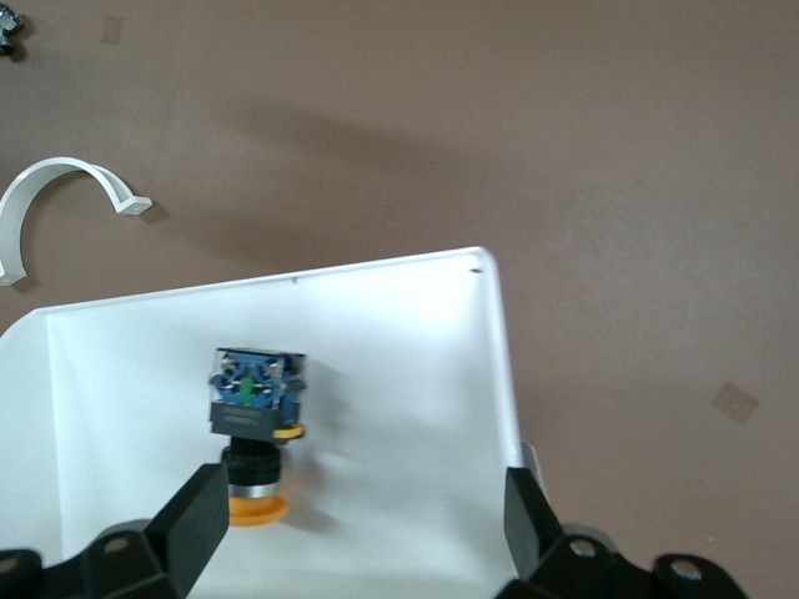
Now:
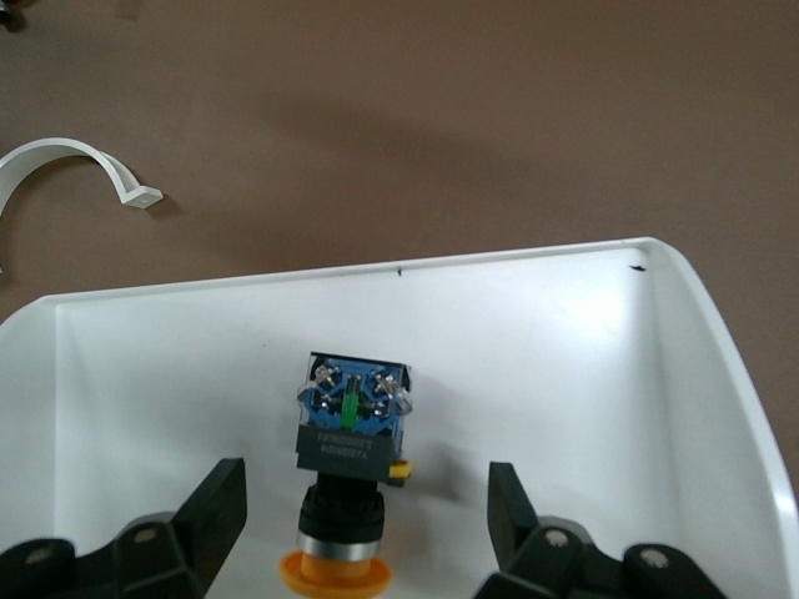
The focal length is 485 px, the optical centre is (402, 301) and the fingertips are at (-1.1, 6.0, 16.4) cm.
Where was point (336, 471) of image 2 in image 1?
[237, 434]
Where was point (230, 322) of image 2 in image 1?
[173, 324]
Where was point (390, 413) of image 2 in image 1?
[275, 391]
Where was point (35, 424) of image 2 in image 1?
[34, 412]
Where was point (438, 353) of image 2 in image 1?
[325, 343]
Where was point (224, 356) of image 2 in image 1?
[170, 350]
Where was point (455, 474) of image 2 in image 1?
[340, 434]
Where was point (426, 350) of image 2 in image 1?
[316, 340]
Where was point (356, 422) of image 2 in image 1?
[250, 398]
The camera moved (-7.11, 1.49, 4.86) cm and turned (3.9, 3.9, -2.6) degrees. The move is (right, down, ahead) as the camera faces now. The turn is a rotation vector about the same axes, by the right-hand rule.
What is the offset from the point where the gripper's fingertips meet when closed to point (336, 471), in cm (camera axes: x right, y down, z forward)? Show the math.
Match in image 1: (237, 434)
Lens distortion: small
Corrected for the turn = (237, 434) rotated by (-3.9, -3.9, 2.6) degrees = (188, 466)
Shift in x = 188 - 336 = -148 px
Pixels from centre = 188 - 402 = -214 px
Depth = (focal length · move right - pixels from centre · move ahead) / shift = (485 · (-7.11) - (-214) · 4.86) / (-148) = (-3448.35 - (-1040.04)) / (-148) = -2408.31 / (-148) = 16.3 cm
Right of the camera = (x - centre x) · depth / focal length = (336 - 402) · 16.3 / 485 = -2.2 cm
Down from the camera = (y - centre y) · depth / focal length = (471 - 301) · 16.3 / 485 = 5.7 cm
From the fingertips = (right, down, depth) - fingertips = (-2.2, 5.7, 16.3) - (-1.1, 6.0, 16.4) = (-1.1, -0.3, -0.1) cm
Would closing now pinch that exact spot? yes
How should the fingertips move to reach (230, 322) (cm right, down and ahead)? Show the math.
Match in image 1: (173, 324)
Lens distortion: small
Corrected for the turn = (173, 324) rotated by (-3.9, -3.9, 2.6) degrees = (128, 347)
Shift in x = 128 - 230 = -102 px
Pixels from centre = 128 - 402 = -274 px
Depth = (focal length · move right - pixels from centre · move ahead) / shift = (485 · (-7.11) - (-274) · 4.86) / (-102) = (-3448.35 - (-1331.64)) / (-102) = -2116.71 / (-102) = 20.8 cm
Right of the camera = (x - centre x) · depth / focal length = (230 - 402) · 20.8 / 485 = -7.4 cm
Down from the camera = (y - centre y) · depth / focal length = (322 - 301) · 20.8 / 485 = 0.9 cm
From the fingertips = (right, down, depth) - fingertips = (-7.4, 0.9, 20.8) - (-1.1, 6.0, 16.4) = (-6.3, -5.1, 4.4) cm
Would closing now pinch that exact spot? no
